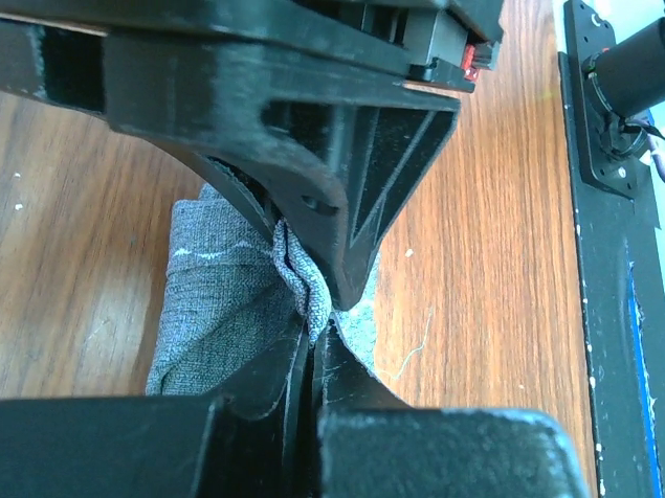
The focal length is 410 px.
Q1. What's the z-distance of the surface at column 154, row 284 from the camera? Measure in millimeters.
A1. That's 160 millimeters.

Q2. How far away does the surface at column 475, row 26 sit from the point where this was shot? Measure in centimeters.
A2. Depth: 8.6 centimeters.

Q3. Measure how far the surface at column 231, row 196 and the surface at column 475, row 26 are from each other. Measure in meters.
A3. ~0.071 meters

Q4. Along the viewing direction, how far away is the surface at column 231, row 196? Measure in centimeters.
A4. Approximately 11.1 centimeters.

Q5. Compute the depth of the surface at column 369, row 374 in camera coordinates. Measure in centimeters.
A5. Looks like 8.9 centimeters.

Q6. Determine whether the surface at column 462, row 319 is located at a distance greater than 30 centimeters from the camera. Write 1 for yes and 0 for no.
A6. 0

